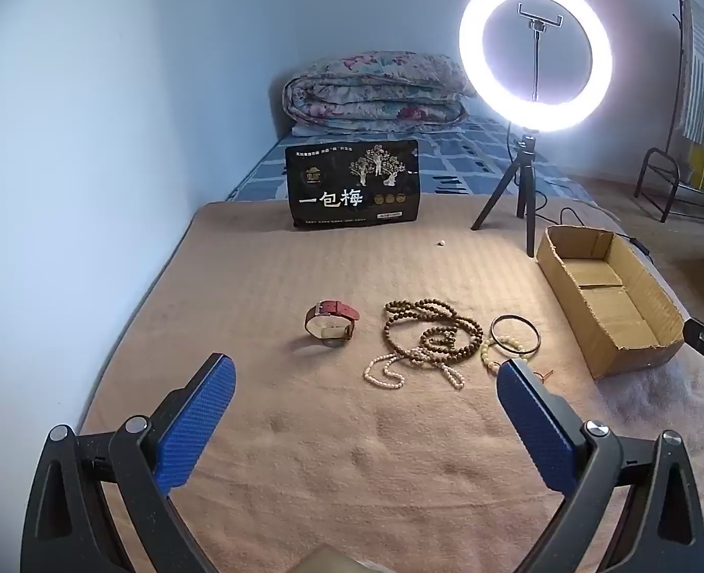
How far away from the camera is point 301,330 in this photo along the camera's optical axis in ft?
1.29

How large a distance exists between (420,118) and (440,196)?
621 mm

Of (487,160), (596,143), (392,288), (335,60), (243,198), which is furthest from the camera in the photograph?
(596,143)

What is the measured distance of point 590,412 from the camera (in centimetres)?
25.9

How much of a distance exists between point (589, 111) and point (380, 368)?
0.50 meters

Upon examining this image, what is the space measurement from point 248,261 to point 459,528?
0.47 metres

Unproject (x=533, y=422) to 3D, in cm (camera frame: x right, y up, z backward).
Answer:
(5.3, -4.1, -7.7)

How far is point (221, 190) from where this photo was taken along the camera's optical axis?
730mm

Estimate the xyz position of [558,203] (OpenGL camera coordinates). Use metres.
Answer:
(0.485, 0.189, -0.612)

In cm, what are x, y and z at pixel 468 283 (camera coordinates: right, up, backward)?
(17.0, 0.3, -43.9)

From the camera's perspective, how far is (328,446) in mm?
279

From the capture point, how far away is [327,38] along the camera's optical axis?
4.024ft

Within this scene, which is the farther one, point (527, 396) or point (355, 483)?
point (355, 483)

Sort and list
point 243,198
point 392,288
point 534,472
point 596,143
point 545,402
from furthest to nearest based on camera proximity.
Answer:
1. point 596,143
2. point 243,198
3. point 392,288
4. point 534,472
5. point 545,402

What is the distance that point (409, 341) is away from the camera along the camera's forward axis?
0.37m

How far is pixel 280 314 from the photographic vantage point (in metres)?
0.41

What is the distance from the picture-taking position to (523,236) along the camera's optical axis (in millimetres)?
525

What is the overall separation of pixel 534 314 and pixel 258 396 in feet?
1.19

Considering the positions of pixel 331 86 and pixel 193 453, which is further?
pixel 331 86

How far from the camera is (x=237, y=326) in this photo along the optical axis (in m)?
0.40

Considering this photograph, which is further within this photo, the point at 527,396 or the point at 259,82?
the point at 259,82

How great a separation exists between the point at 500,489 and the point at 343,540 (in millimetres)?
148

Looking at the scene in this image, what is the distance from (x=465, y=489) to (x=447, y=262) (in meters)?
0.34
